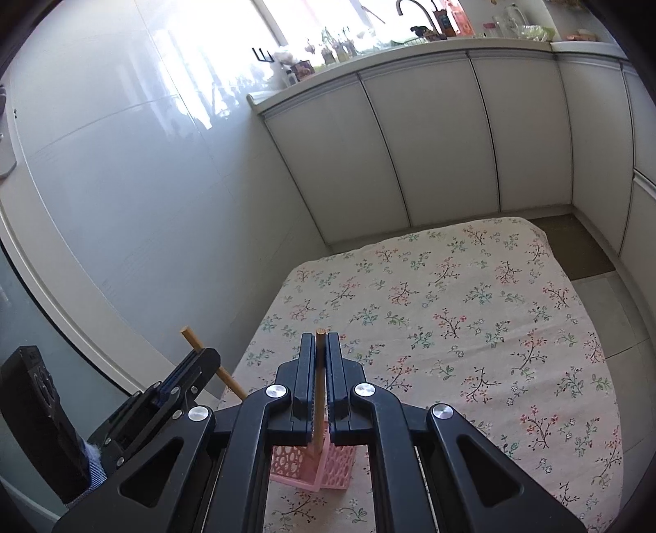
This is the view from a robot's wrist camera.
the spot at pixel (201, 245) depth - 0.556 meters
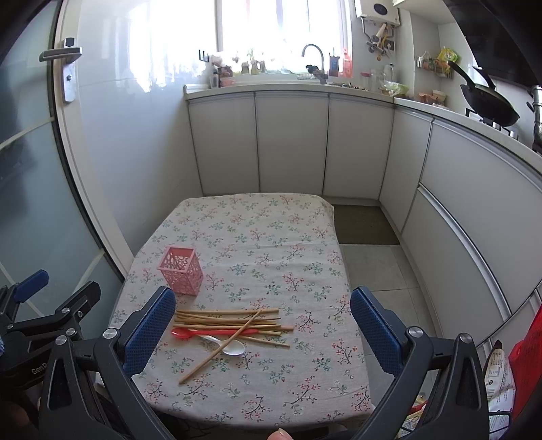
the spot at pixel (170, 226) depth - 0.704 meters
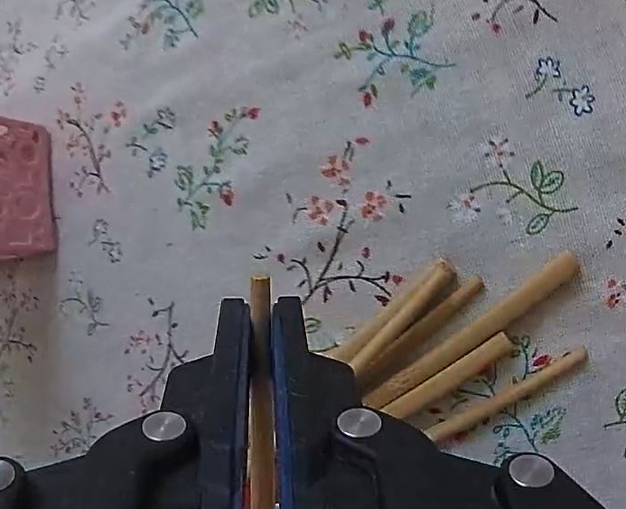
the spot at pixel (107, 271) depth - 0.249 meters
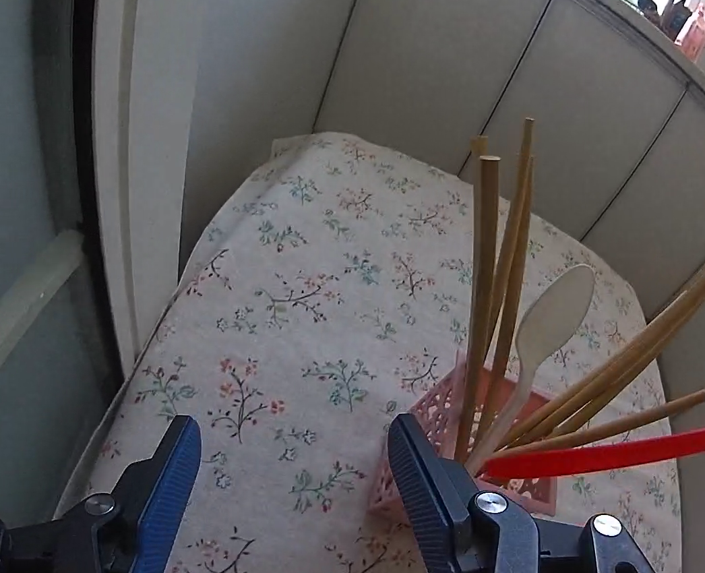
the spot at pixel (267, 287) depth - 0.333 meters
